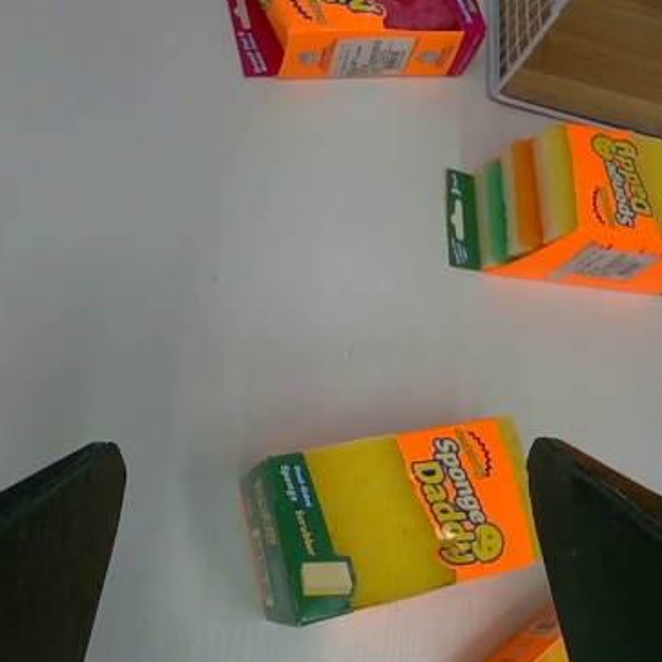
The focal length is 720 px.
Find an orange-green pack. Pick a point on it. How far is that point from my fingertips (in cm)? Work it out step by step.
Where the fingertips would meet: at (324, 459), depth ≈ 14.9 cm
Orange-green pack: at (380, 520), depth ≈ 30.8 cm
Ahead = object depth - fingertip depth = 30.8 - 14.9 = 15.9 cm
Right of the fingertips ≈ 2.5 cm
Down from the fingertips ≈ 4.7 cm
Distance = sqrt(ahead^2 + right^2 + down^2) = sqrt(15.9^2 + 2.5^2 + 4.7^2) = 16.8 cm
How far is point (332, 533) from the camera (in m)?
0.301
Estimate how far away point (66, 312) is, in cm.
36.7
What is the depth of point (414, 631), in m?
0.364
